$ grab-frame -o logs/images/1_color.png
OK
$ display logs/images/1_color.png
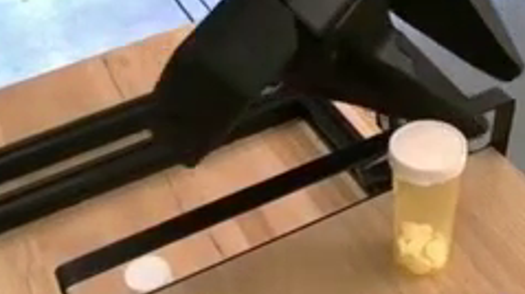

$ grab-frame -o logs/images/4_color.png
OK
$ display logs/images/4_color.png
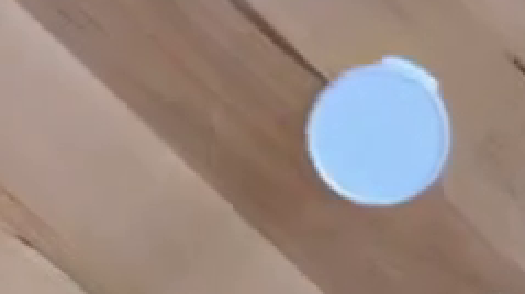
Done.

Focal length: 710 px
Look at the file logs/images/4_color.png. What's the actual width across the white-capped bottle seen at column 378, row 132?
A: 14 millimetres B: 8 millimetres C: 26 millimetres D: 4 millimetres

C

